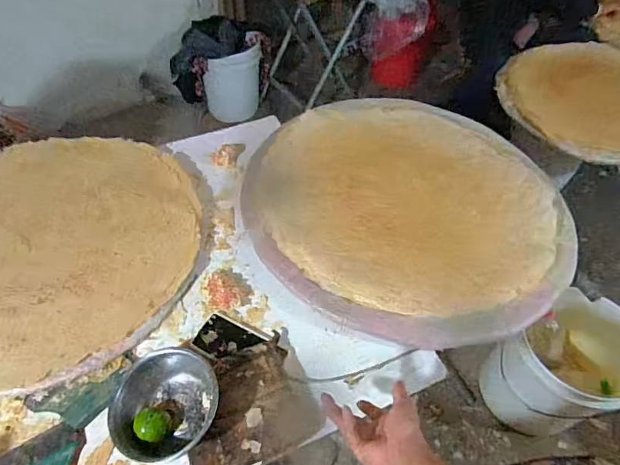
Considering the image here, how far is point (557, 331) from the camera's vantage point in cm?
135.9

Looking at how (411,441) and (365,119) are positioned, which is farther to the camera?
(365,119)

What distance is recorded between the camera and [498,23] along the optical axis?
2339mm

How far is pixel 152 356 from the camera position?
69.5 centimetres

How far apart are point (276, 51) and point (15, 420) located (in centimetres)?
204.4

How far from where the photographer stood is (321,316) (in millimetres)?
807

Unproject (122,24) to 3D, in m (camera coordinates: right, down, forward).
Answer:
(-0.856, -0.935, 2.022)

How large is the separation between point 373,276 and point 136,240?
0.481 meters

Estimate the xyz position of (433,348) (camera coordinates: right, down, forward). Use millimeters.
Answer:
(209, 201, 768)

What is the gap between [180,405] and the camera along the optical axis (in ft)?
2.251

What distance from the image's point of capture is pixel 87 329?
753 mm

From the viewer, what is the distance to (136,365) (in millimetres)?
682

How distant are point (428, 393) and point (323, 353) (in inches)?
32.51

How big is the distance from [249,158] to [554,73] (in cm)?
135.2

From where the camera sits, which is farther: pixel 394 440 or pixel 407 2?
pixel 407 2

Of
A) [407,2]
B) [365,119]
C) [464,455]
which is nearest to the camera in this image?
[365,119]

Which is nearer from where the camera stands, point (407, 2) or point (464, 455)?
point (464, 455)

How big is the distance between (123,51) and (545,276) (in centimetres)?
203.8

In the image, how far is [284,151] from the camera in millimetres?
1022

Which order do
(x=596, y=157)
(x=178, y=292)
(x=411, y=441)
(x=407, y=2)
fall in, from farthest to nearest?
(x=407, y=2) → (x=596, y=157) → (x=178, y=292) → (x=411, y=441)

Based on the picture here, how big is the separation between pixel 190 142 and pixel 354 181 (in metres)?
0.456

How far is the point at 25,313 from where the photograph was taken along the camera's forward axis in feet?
2.530

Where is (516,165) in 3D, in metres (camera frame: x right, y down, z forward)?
(0.472, -0.153, 1.067)
